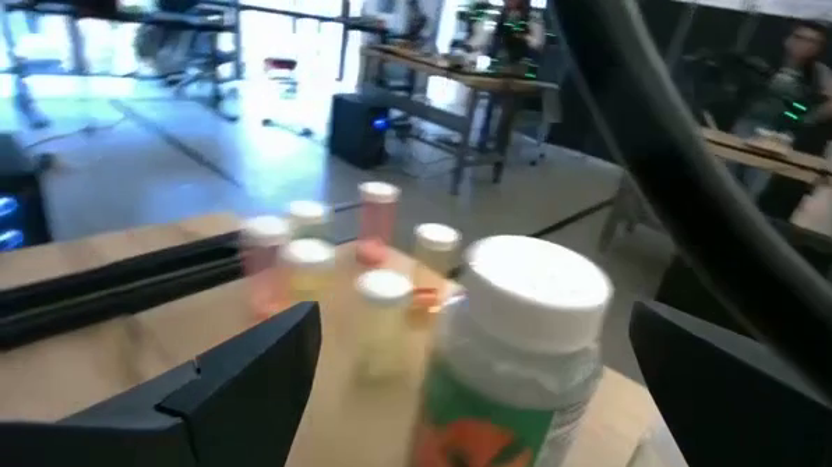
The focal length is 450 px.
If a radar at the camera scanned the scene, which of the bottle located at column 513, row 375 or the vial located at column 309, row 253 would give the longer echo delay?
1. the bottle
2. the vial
2
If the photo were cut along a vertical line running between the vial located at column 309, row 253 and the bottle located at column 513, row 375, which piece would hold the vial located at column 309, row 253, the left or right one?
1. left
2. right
1
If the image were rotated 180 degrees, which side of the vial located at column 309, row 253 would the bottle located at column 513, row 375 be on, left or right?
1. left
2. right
1
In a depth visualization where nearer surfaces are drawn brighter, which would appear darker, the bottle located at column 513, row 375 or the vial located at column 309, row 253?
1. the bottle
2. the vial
2
